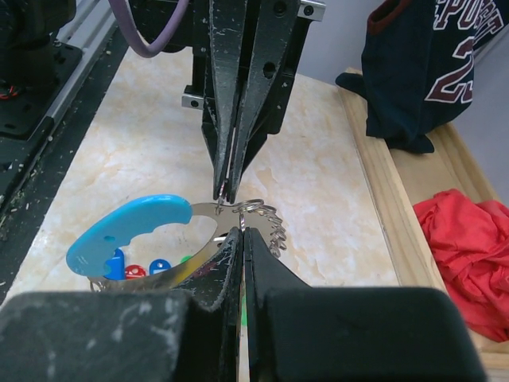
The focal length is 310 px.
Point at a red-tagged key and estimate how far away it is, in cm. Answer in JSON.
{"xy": [133, 270], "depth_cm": 30.4}
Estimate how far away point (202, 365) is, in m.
0.039
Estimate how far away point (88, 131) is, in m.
0.393
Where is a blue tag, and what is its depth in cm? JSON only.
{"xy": [157, 264], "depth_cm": 31.2}
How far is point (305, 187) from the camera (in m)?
0.466
